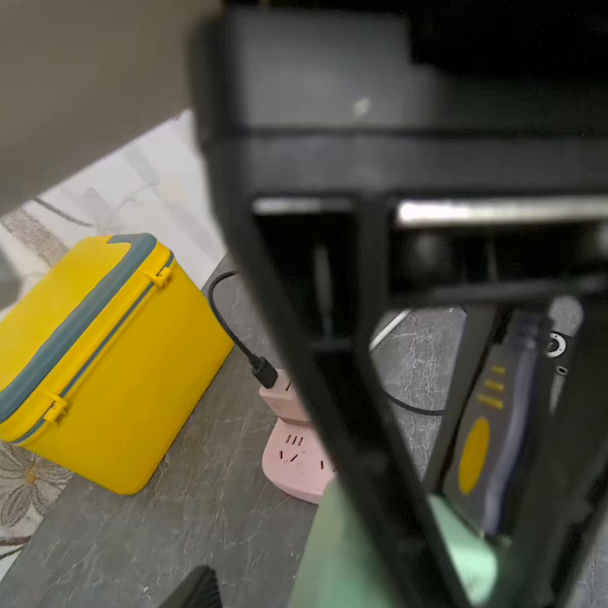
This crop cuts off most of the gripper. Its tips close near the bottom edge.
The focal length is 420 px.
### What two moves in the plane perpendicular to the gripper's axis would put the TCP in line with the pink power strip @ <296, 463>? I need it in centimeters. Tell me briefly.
It's 4.3 centimeters left and 14.2 centimeters down.

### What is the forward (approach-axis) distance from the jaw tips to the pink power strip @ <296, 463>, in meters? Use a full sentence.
In the gripper's forward direction, the gap from the tips to the pink power strip @ <296, 463> measures 0.203 meters.

